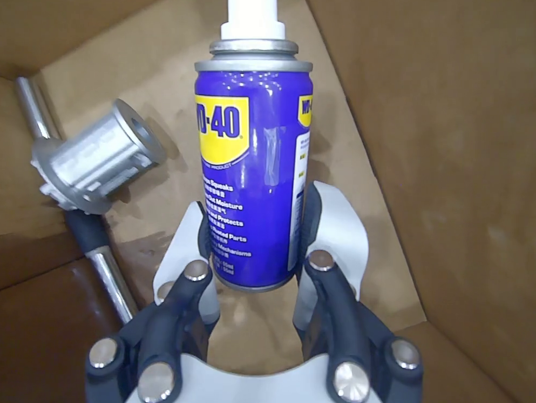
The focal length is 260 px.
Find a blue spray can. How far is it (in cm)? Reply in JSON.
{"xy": [253, 92], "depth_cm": 7.9}
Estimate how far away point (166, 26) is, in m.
0.179
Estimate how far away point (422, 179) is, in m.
0.124
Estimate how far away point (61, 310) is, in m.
0.161
